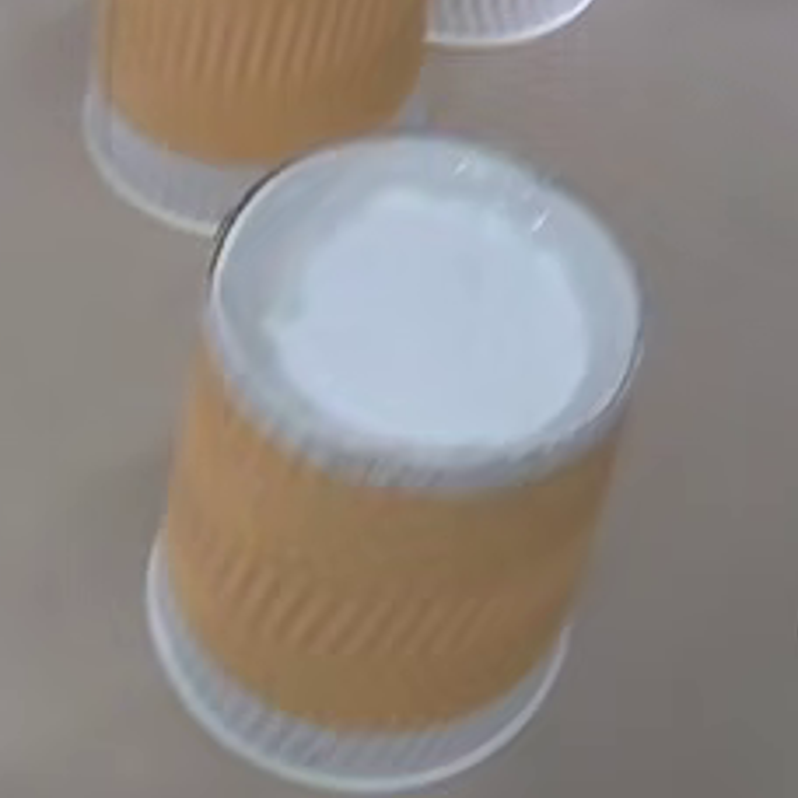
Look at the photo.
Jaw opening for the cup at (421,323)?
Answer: approx. 5.5 cm
